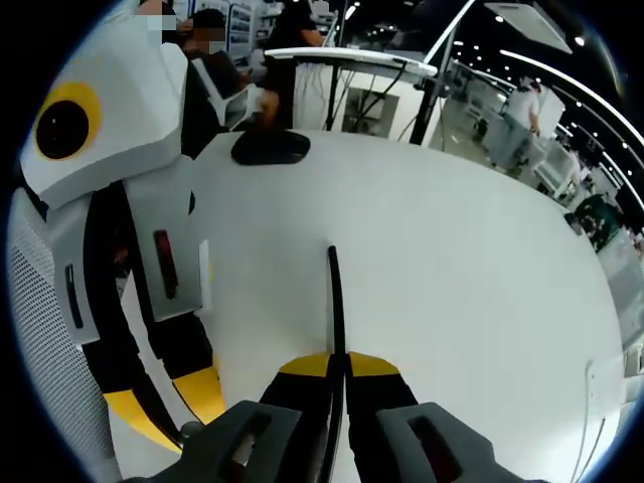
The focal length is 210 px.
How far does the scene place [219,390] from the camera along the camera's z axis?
66 millimetres

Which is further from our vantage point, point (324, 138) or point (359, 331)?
point (324, 138)

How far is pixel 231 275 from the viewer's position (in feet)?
0.478

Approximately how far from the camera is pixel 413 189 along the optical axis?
0.238 m

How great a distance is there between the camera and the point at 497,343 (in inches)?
5.17

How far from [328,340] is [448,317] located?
96 millimetres

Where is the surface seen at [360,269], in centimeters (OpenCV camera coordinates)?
(2.2, 1.5, 16.3)

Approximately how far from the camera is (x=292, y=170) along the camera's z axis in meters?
0.231

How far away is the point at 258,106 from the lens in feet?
3.812

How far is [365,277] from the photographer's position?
0.521ft

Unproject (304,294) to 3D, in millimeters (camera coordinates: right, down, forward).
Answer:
(-19, 31, 145)

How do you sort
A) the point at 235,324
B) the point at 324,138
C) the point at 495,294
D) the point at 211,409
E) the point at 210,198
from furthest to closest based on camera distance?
1. the point at 324,138
2. the point at 210,198
3. the point at 495,294
4. the point at 235,324
5. the point at 211,409

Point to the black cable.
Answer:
(336, 303)

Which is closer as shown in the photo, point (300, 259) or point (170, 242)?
point (170, 242)

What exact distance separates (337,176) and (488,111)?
428.7 centimetres

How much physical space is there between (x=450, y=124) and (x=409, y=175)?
13.238 feet

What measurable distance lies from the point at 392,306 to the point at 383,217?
0.295 feet

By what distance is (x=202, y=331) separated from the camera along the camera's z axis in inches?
2.79
